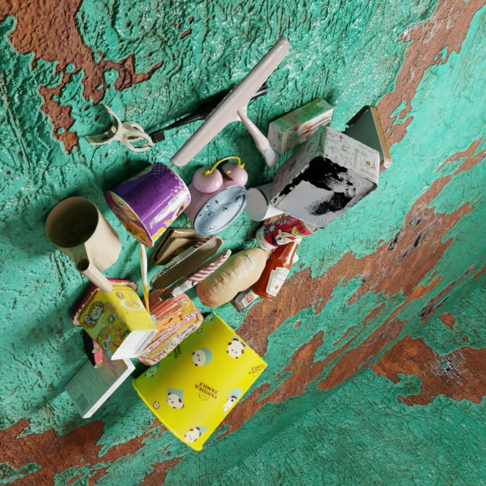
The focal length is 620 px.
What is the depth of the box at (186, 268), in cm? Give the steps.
Endpoints: (153, 289), (222, 240)
True size: about 16.0 cm
Size in pixels = sqrt((222 - 153)^2 + (289 - 240)^2) = 85 px
Depth = focal length * true size / size in pixels = 620 * 16.0 / 85 = 116.7 cm
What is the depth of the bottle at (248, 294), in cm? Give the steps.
Endpoints: (234, 307), (299, 258)
True size: about 19.6 cm
Size in pixels = sqrt((299 - 234)^2 + (307 - 258)^2) = 81 px
Depth = focal length * true size / size in pixels = 620 * 19.6 / 81 = 150.0 cm
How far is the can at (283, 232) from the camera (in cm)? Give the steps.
Endpoints: (260, 247), (306, 222)
True size: about 11.0 cm
Size in pixels = sqrt((306 - 260)^2 + (247 - 222)^2) = 52 px
Depth = focal length * true size / size in pixels = 620 * 11.0 / 52 = 131.2 cm
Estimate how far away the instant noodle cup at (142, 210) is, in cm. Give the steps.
Endpoints: (122, 225), (179, 176)
True size: about 11.6 cm
Size in pixels = sqrt((179 - 122)^2 + (225 - 176)^2) = 75 px
Depth = focal length * true size / size in pixels = 620 * 11.6 / 75 = 95.9 cm
